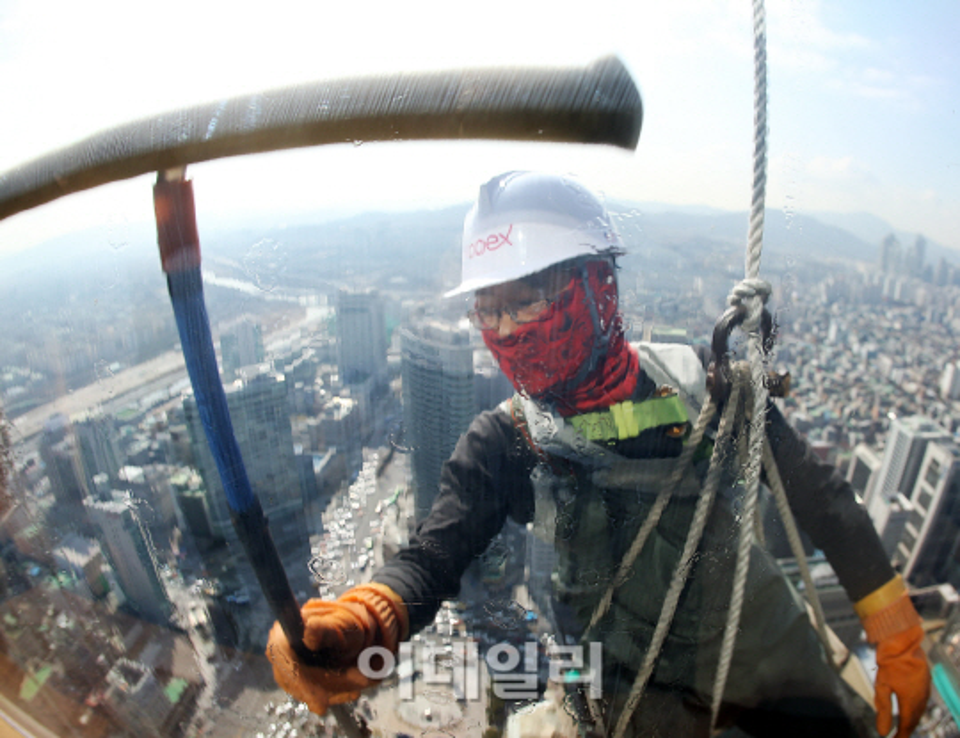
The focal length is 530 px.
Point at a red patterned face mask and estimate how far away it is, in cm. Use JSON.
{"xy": [573, 347], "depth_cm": 77.4}
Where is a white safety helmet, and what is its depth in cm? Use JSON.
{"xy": [532, 228], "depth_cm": 73.1}
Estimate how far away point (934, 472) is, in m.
0.897
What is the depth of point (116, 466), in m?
1.034
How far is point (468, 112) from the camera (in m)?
0.558
